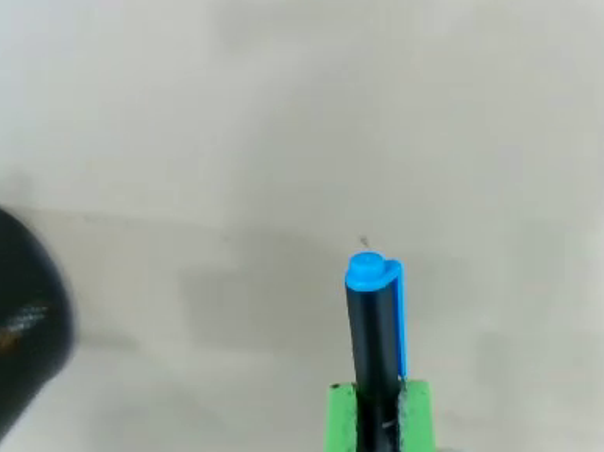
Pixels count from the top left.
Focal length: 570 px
the dark pen at <376, 335> distance from viewpoint:
0.131 m
depth at point <356, 161>:
0.161 m
how much farther point <200, 315> is than point <2, 376>:
0.035 m
point <155, 117> depth (from camera):
0.165 m
point <259, 223> distance to camera:
0.173 m
estimated depth of point <478, 301>:
0.172 m
